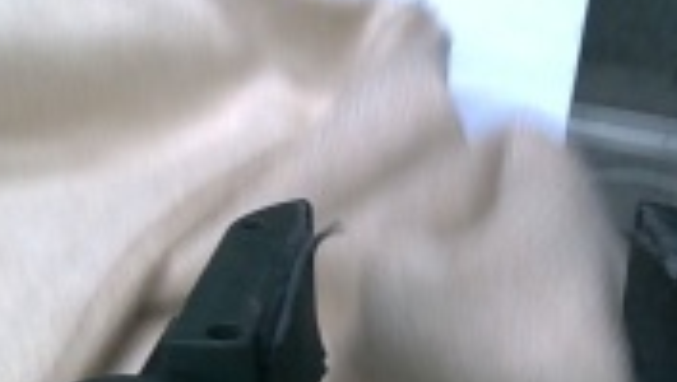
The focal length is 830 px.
Comparing how far the point at (231, 273) and the point at (640, 78) are from the camera, the farther is the point at (640, 78).
The camera sees the point at (457, 51) at a depth of 290 millimetres.
Comparing the point at (1, 59) with the point at (667, 1), the nearer to the camera is the point at (1, 59).
From the look of it, the point at (472, 116) is 261 millimetres from the camera.
The estimated depth of the point at (545, 120) from the camera is 257 millimetres.
The actual distance between the point at (472, 116) and the point at (231, 273) is close to 184 millimetres.
